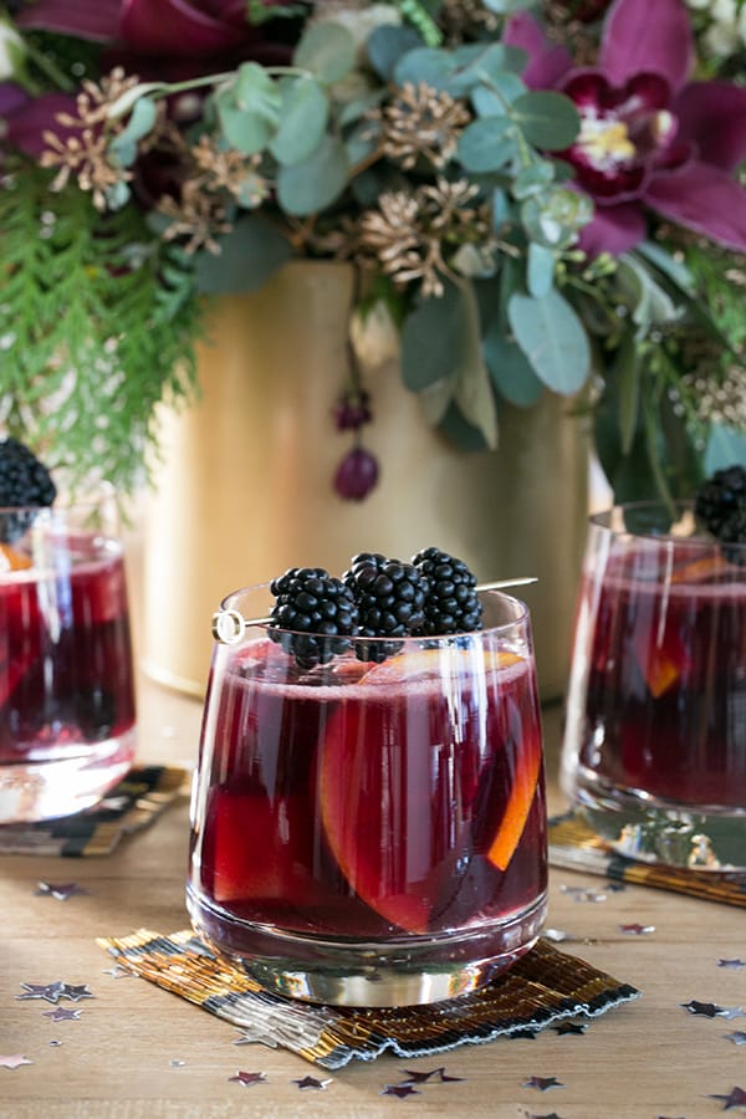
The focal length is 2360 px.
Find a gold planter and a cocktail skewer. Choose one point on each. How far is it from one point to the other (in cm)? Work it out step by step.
Gold planter: pixel (292, 463), depth: about 85.0 cm
Cocktail skewer: pixel (238, 623), depth: about 60.3 cm
Offset in the image plane: about 5.1 cm
Depth offset = 85.0 - 60.3 = 24.7 cm
Total distance = sqrt(offset in the image plane^2 + depth offset^2) = sqrt(5.1^2 + 24.7^2) = 25.2 cm
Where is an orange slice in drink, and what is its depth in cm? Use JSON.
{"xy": [405, 783], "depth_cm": 58.1}
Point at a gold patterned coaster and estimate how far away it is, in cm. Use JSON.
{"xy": [377, 1026], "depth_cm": 59.0}
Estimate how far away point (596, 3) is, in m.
0.865
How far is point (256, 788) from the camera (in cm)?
59.3
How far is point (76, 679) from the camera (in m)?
0.734
